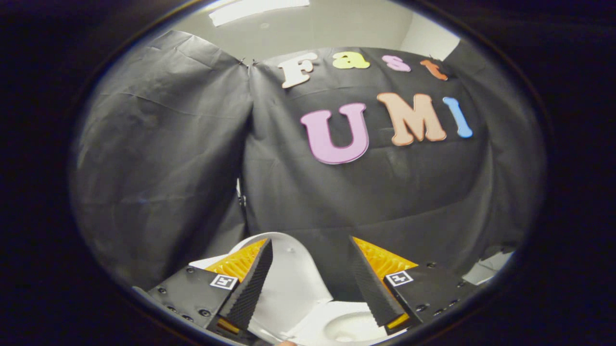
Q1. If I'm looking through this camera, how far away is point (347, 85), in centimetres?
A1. 64.8 centimetres

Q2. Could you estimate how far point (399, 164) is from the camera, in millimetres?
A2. 582 millimetres

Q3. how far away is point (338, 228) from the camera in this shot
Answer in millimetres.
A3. 618 millimetres

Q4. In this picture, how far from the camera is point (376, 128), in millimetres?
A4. 607 millimetres

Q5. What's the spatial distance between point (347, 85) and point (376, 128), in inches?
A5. 12.2 inches

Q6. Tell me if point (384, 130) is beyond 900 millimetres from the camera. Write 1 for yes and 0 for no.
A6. 0

